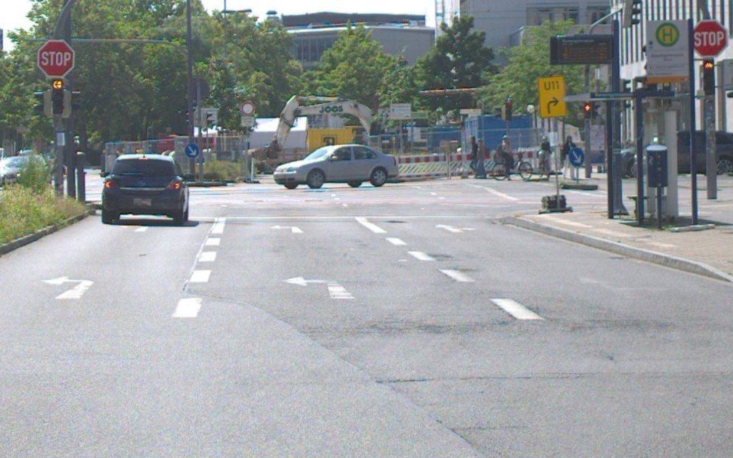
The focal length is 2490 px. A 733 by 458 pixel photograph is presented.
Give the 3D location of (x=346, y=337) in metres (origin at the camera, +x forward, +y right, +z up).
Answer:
(20.10, -0.16, -0.87)

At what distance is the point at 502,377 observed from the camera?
16.7m

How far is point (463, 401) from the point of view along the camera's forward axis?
15343 mm

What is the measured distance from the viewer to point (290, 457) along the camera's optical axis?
12.4 metres

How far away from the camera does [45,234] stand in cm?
3990

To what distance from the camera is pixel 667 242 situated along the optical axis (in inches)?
1488

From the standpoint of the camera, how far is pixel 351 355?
18.7 metres

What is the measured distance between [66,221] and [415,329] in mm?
24311

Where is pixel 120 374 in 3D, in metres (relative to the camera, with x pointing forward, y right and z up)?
(16.85, -1.67, -0.98)

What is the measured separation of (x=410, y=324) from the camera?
71.8 feet

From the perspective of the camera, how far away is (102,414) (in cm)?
1437

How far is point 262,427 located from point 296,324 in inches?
315

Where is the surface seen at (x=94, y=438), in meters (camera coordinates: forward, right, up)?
(13.00, -1.42, -1.09)

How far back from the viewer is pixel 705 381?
1657 centimetres

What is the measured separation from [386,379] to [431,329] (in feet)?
14.7
